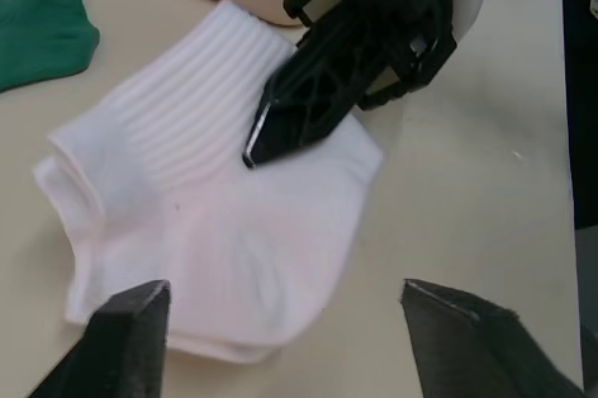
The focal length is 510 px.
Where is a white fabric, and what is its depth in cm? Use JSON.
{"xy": [155, 195], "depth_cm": 16.2}
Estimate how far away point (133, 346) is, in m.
0.07
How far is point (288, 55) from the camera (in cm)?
18.6
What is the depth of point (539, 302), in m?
0.22
